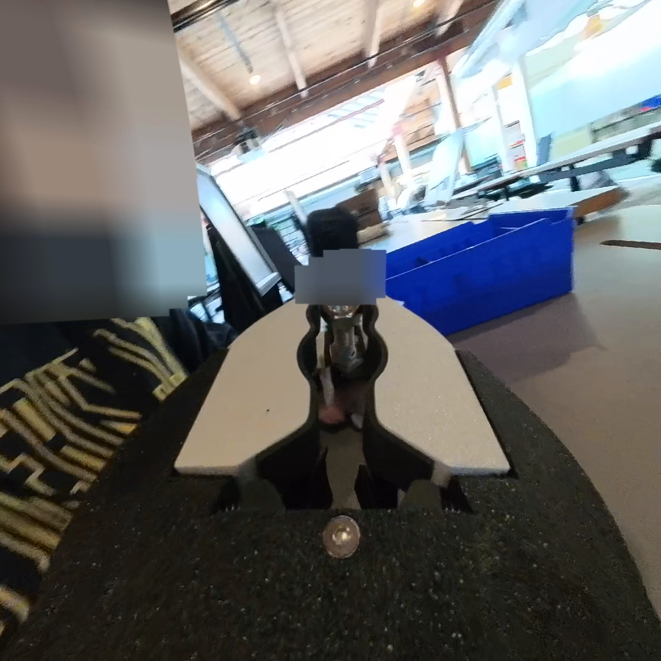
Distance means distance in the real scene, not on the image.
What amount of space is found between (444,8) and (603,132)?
285.0 cm

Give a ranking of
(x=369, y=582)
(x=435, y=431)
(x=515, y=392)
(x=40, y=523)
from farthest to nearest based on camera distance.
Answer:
(x=515, y=392)
(x=40, y=523)
(x=435, y=431)
(x=369, y=582)

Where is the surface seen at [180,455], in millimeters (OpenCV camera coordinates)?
(-31, 26, 66)

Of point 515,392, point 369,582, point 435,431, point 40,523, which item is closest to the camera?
point 369,582

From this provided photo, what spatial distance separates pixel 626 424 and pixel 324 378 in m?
0.197

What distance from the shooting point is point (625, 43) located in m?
3.510

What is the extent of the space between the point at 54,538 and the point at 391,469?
17.7cm

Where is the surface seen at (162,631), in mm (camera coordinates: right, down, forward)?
(-21, 38, 41)

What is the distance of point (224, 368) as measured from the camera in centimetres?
8.8

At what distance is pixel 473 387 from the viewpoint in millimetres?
78

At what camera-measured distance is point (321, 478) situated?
249mm

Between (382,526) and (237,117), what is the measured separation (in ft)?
20.036

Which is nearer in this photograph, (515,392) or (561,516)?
(561,516)

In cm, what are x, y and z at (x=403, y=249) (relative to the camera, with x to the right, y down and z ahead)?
(13.3, -14.6, 55.5)

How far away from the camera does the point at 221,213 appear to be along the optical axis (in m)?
0.665

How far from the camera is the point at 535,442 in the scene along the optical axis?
65 mm

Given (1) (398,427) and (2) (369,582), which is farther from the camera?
(1) (398,427)

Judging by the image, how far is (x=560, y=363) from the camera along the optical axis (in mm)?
271

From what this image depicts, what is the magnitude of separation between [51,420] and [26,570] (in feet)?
0.256

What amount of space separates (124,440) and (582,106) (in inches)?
256.43

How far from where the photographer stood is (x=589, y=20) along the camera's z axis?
387.8 centimetres

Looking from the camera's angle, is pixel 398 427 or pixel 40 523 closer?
pixel 398 427

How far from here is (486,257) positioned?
355 millimetres
